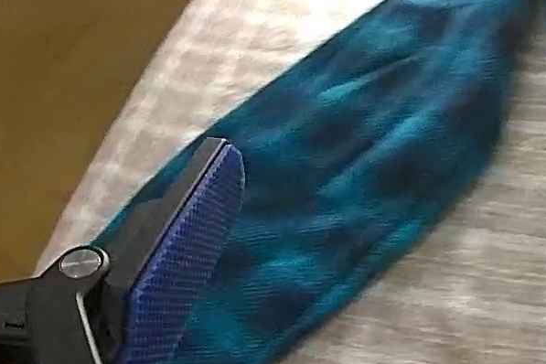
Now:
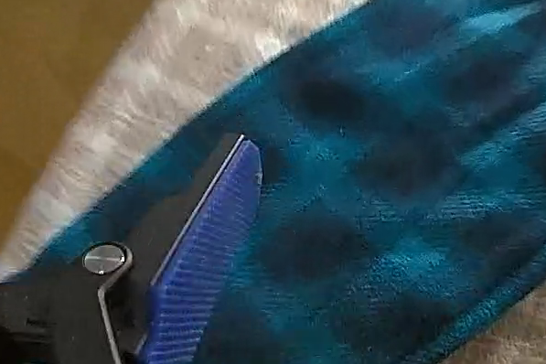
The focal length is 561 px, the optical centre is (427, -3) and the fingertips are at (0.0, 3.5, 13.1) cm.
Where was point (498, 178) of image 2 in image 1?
[348, 200]
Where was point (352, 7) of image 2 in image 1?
[245, 100]
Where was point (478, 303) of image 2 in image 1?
[333, 287]
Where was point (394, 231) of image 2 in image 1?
[274, 246]
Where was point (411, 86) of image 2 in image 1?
[282, 146]
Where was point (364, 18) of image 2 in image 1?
[252, 106]
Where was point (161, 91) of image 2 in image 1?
[120, 177]
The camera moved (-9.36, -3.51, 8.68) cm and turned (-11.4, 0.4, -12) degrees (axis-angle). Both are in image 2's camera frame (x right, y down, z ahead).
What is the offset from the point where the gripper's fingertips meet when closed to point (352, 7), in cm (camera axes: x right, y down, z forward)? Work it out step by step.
Same point in image 1: (245, 100)
Lens distortion: too large to triangulate
Depth ≈ 28.8 cm
Right of the camera = (x − centre x) × depth ÷ focal length = (352 − 427) × 28.8 ÷ 561 = -3.9 cm
Down from the camera = (y − centre y) × depth ÷ focal length = (7 − (-3)) × 28.8 ÷ 561 = 0.5 cm
Offset = (right, down, depth) − fingertips = (-3.9, 0.5, 28.8) − (0.0, 3.5, 13.1) = (-3.9, -3.0, 15.7) cm
Would the fingertips close on that exact spot? no
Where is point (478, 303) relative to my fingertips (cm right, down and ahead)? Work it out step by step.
Same point in image 1: (333, 287)
Lens distortion: too large to triangulate
Depth ≈ 19.3 cm
Right of the camera ≈ 2.0 cm
Down from the camera ≈ 11.8 cm
Offset = (right, down, depth) − fingertips = (2.0, 11.8, 19.3) − (0.0, 3.5, 13.1) = (2.0, 8.3, 6.2) cm
Would the fingertips close on that exact spot? no
